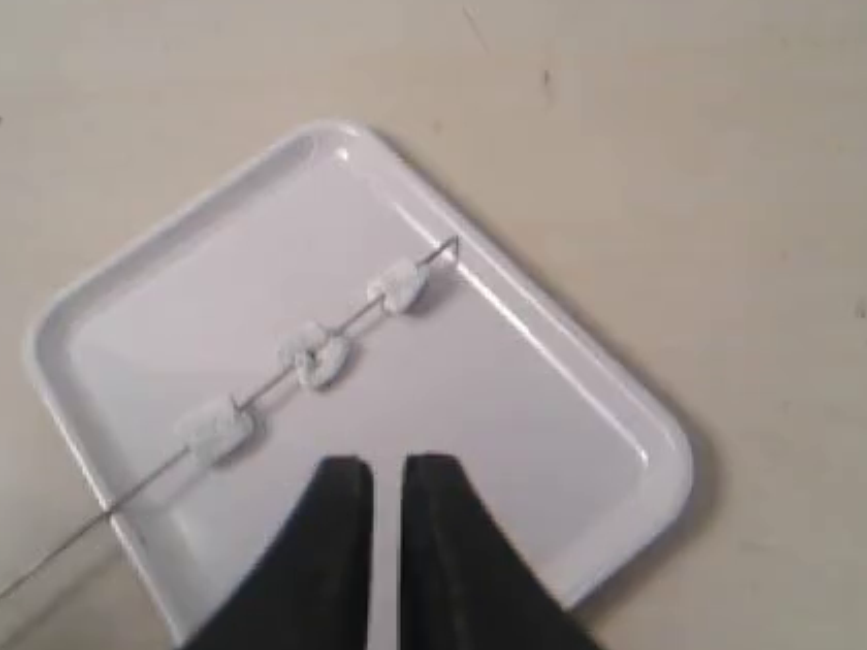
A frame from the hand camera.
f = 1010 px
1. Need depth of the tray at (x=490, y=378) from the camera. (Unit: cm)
41.4 centimetres
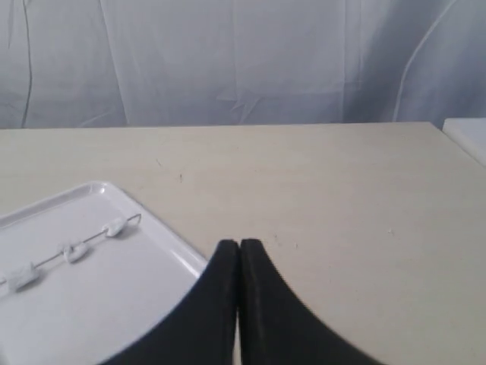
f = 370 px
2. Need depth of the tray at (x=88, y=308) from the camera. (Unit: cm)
34.1 centimetres
